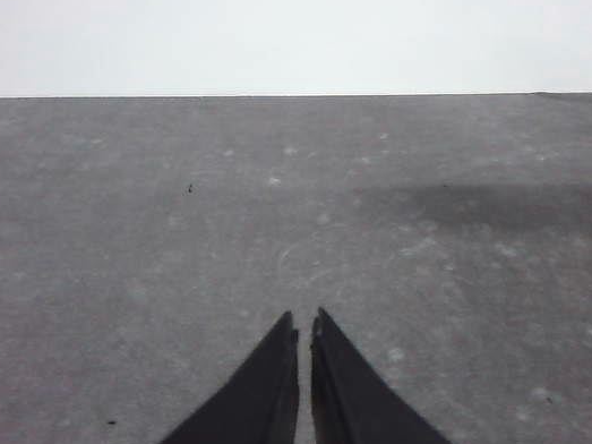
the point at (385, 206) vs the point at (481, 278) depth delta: 89 mm
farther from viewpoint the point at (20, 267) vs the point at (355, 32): The point at (355, 32)
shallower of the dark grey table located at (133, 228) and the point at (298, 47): The dark grey table located at (133, 228)
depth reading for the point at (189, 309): 330 mm
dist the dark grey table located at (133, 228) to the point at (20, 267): 83 mm
